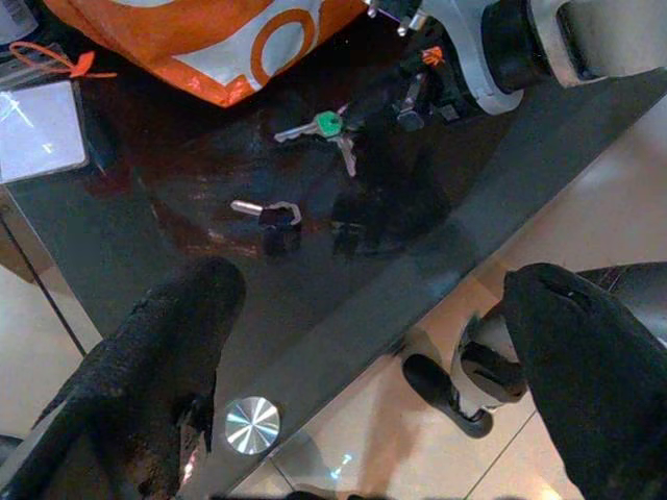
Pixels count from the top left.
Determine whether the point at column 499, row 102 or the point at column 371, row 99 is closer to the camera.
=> the point at column 499, row 102
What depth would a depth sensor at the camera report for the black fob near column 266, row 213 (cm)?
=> 28.1 cm
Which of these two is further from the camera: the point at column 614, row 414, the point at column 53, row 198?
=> the point at column 53, row 198
